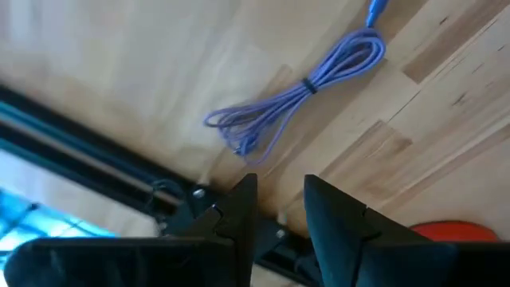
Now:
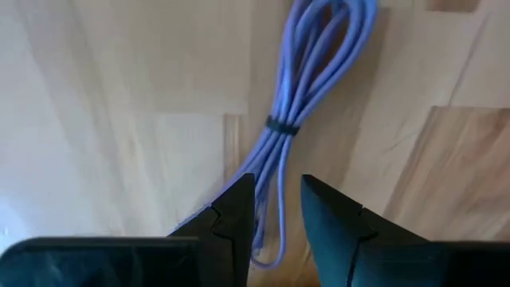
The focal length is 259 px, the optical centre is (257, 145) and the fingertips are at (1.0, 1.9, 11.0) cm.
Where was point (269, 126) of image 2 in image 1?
[304, 82]
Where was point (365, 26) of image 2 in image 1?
[374, 60]
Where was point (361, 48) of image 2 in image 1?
[367, 70]
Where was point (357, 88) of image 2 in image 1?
[353, 90]
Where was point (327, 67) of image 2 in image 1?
[348, 71]
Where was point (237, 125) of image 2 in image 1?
[286, 73]
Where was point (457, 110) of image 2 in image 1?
[389, 127]
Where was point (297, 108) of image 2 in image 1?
[323, 81]
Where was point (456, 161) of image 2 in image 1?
[374, 156]
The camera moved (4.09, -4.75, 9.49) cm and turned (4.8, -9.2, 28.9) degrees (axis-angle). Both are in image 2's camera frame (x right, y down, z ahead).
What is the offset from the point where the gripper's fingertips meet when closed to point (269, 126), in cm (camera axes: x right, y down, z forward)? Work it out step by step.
Match in image 1: (304, 82)
Lens distortion: small
With the camera's turn undone = (304, 82) rotated by (-4.8, 9.2, -28.9) degrees = (313, 77)
Shift in y = 77 - 126 = -49 px
Pixels from centre = 77 - 145 = -68 px
Depth = (focal length * move down - pixels from centre * move ahead) / shift = (259 * (-4.75) - (-68) * 9.49) / (-49) = (-1230.25 - (-645.32)) / (-49) = -584.93 / (-49) = 11.9 cm
Right of the camera = (x - centre x) * depth / focal length = (269 - 257) * 11.9 / 259 = 0.6 cm
Down from the camera = (y - centre y) * depth / focal length = (126 - 145) * 11.9 / 259 = -0.9 cm
From the fingertips = (right, down, depth) - fingertips = (0.6, -0.9, 11.9) - (1.0, 1.9, 11.0) = (-0.4, -2.8, 0.9) cm
Between the fingers? no
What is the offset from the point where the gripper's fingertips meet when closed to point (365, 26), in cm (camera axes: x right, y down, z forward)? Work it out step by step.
Match in image 1: (374, 60)
Lens distortion: small
With the camera's turn undone = (374, 60) rotated by (-4.8, 9.2, -28.9) degrees = (367, 20)
Shift in y = 20 - 26 = -6 px, too small to triangulate
Depth: about 10.1 cm
Right of the camera = (x - centre x) * depth / focal length = (365 - 257) * 10.1 / 259 = 4.2 cm
Down from the camera = (y - centre y) * depth / focal length = (26 - 145) * 10.1 / 259 = -4.6 cm
From the fingertips = (right, down, depth) - fingertips = (4.2, -4.6, 10.1) - (1.0, 1.9, 11.0) = (3.2, -6.5, -0.9) cm
Between the fingers? no
